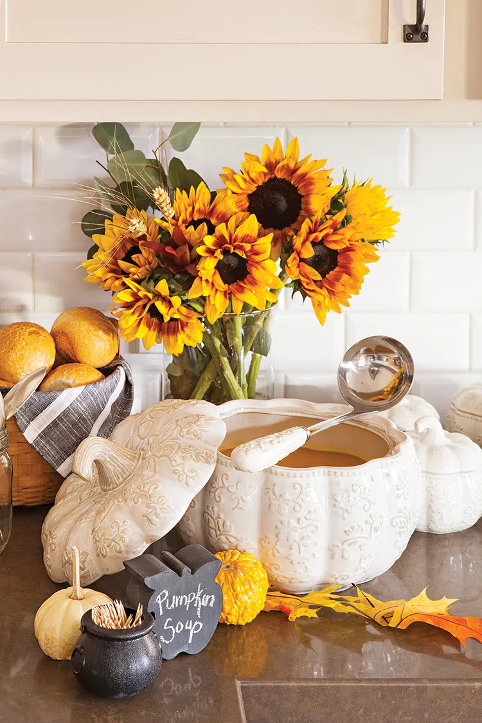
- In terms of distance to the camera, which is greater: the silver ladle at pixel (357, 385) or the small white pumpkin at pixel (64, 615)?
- The silver ladle
